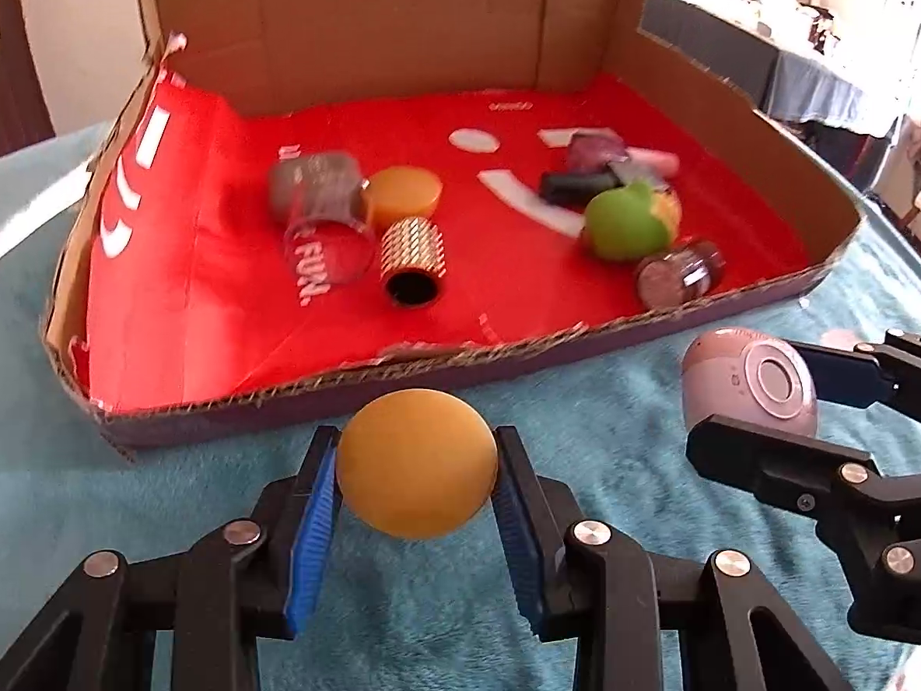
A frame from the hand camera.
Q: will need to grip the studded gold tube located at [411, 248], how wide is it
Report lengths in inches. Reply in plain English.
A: To fit around the studded gold tube located at [411, 248], the fingers should spread 1.0in.
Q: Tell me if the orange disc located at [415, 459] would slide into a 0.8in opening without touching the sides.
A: no
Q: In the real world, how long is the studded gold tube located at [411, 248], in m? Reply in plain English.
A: At full length, the studded gold tube located at [411, 248] measures close to 0.038m.
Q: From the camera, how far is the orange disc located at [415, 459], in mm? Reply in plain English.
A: Measured from the camera, the orange disc located at [415, 459] is 104mm away.
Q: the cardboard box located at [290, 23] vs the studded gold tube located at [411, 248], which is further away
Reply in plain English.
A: Between the studded gold tube located at [411, 248] and the cardboard box located at [290, 23], the one that lies farther from the camera is the cardboard box.
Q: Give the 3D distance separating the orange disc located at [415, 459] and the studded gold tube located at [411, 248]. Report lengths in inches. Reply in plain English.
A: The actual distance between the orange disc located at [415, 459] and the studded gold tube located at [411, 248] is close to 4.1in.
